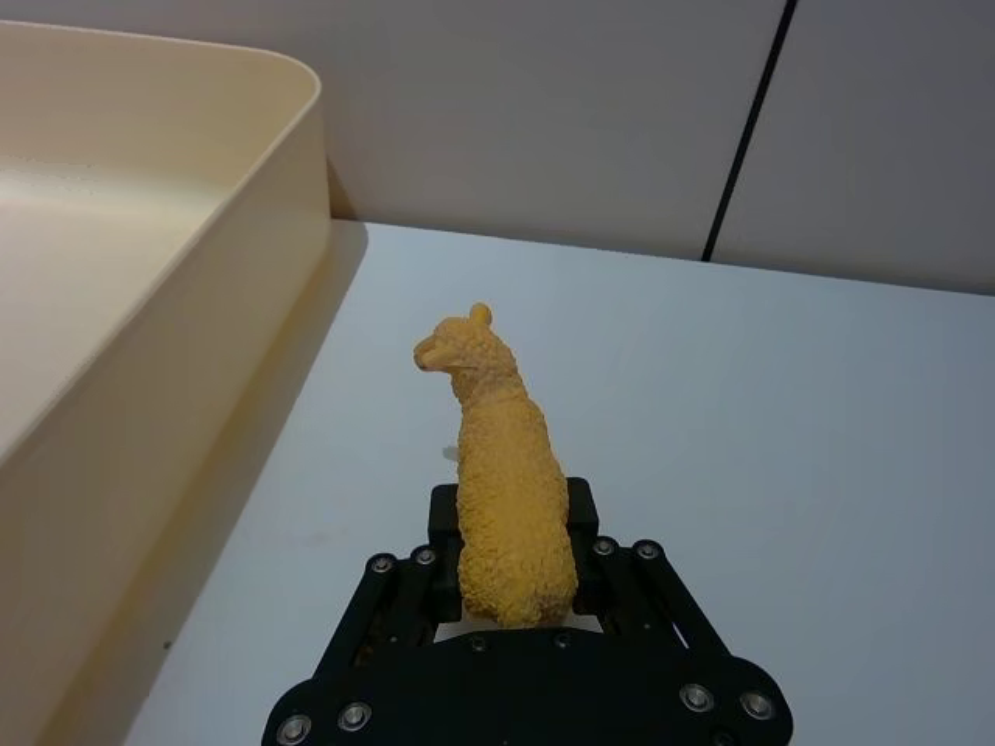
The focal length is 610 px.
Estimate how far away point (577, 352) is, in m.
0.27
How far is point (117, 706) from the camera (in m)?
0.16
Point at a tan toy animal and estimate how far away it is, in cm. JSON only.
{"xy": [516, 560], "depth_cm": 14.6}
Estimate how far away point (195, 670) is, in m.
0.17
